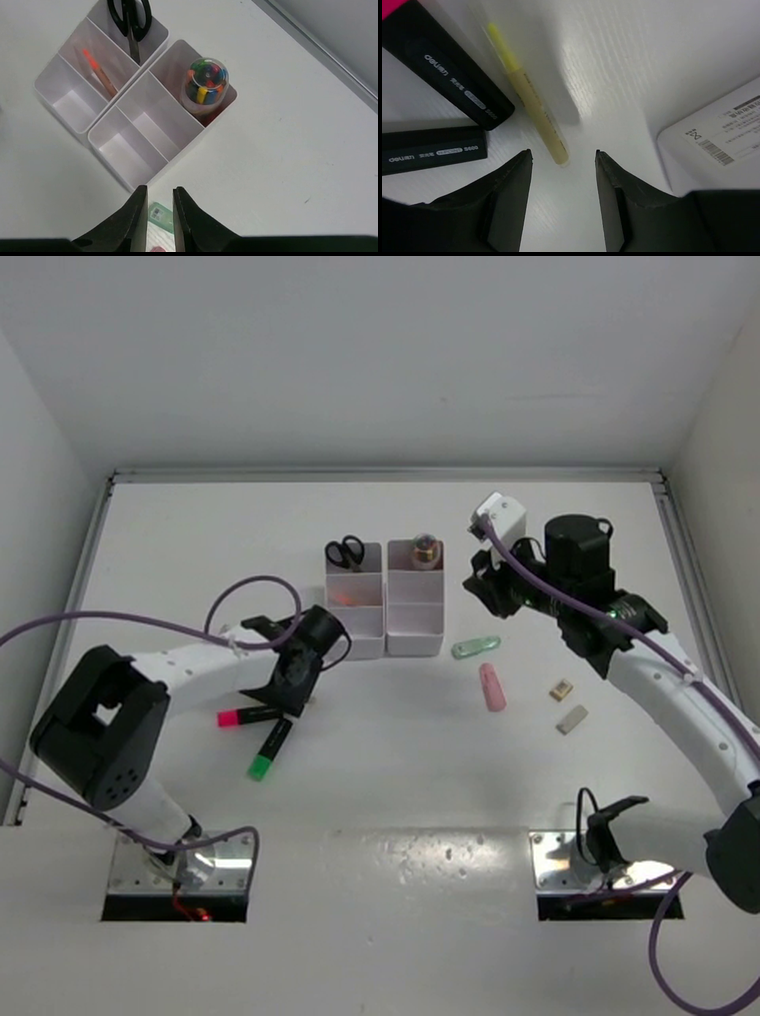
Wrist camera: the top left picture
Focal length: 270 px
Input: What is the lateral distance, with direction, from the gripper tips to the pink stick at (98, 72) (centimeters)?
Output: left by 8.2 cm
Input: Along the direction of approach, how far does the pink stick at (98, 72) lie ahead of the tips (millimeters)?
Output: 228 mm
